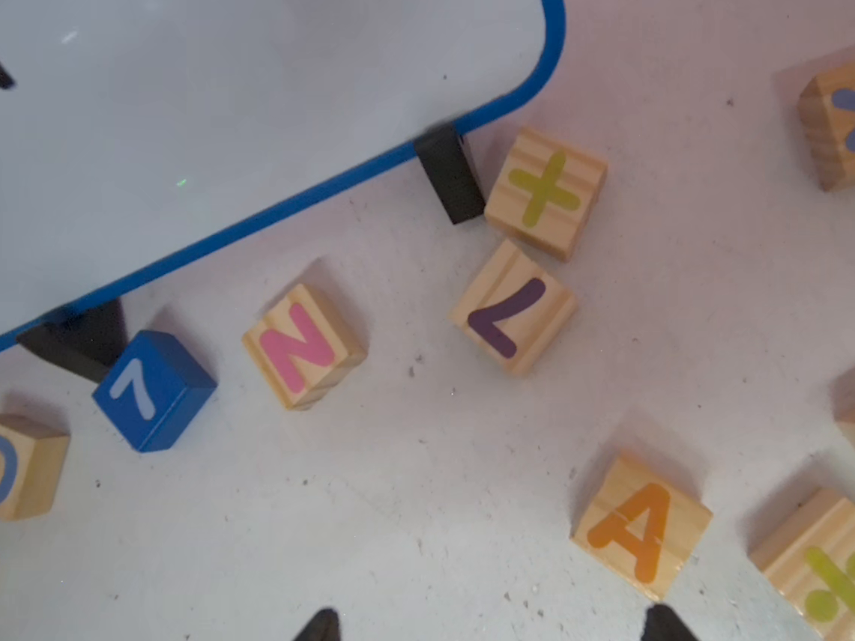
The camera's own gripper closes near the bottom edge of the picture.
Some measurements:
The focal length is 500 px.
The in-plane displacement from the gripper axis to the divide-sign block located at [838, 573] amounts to 9 centimeters right and 3 centimeters down.
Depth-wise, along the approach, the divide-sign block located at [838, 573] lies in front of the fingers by 4 centimeters.
